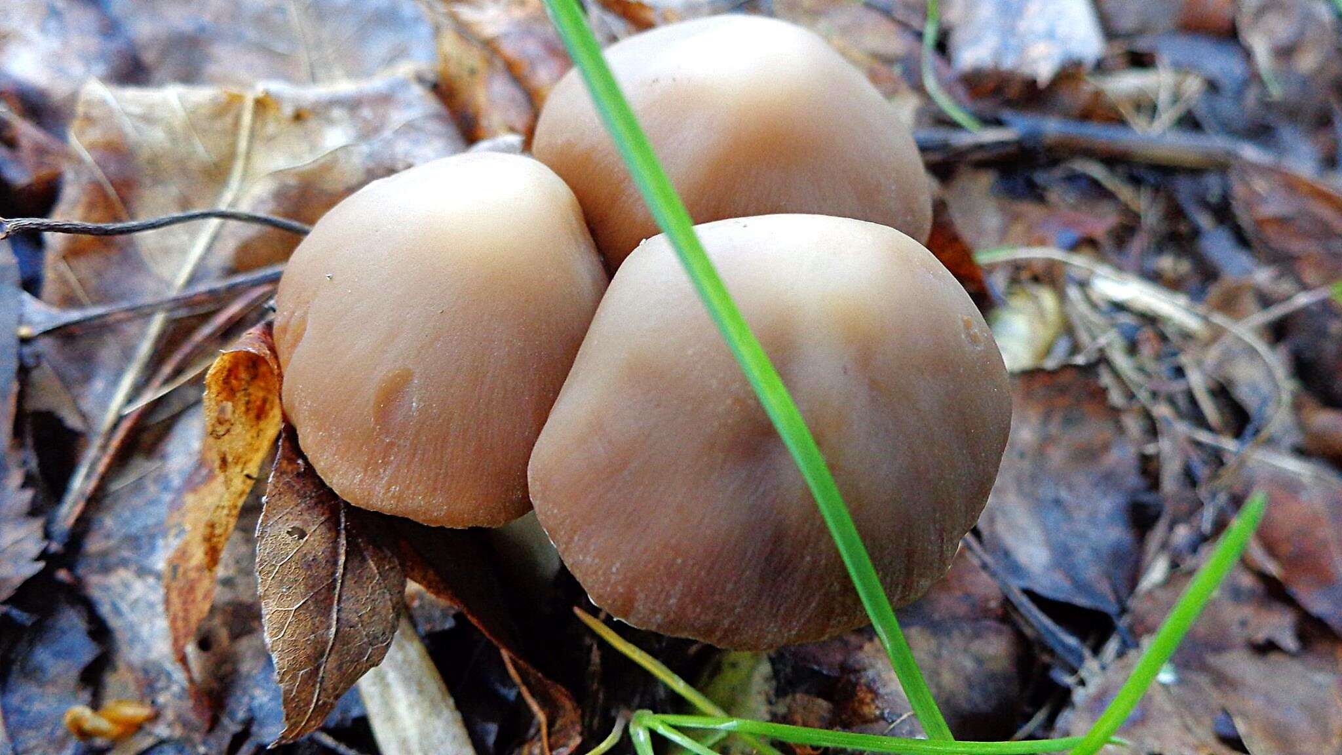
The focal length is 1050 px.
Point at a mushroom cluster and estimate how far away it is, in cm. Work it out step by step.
Location: (635, 366)
Opposite edges: (281, 317), (1005, 376)
Apparent size = sqrt((1005 - 281)**2 + (376 - 317)**2) = 726 px
Actual size ~ 5.4 cm
Depth = focal length * actual size / apparent size = 1050 * 5.4 / 726 = 7.8 cm
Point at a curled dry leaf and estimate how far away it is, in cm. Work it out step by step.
Location: (223, 476)
Opposite edges: (177, 658), (263, 326)
Apparent size = sqrt((263 - 177)**2 + (658 - 326)**2) = 343 px
Actual size ~ 3.1 cm
Depth = focal length * actual size / apparent size = 1050 * 3.1 / 343 = 9.5 cm
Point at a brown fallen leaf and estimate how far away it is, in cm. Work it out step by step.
Location: (189, 176)
Opposite edges: (40, 349), (403, 75)
Apparent size = sqrt((403 - 40)**2 + (349 - 75)**2) = 455 px
Actual size ~ 5.1 cm
Depth = focal length * actual size / apparent size = 1050 * 5.1 / 455 = 11.8 cm
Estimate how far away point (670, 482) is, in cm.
7.3
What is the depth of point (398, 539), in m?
0.092
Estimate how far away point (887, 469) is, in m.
0.073
